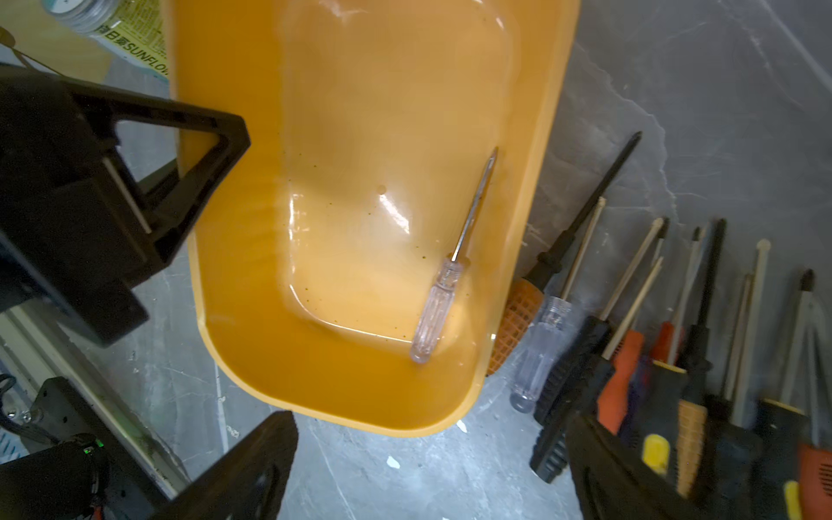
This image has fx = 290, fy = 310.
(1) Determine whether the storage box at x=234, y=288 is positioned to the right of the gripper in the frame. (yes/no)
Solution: No.
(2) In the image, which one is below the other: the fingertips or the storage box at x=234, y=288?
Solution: The fingertips.
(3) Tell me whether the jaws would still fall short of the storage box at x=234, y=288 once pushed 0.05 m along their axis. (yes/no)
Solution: Yes.
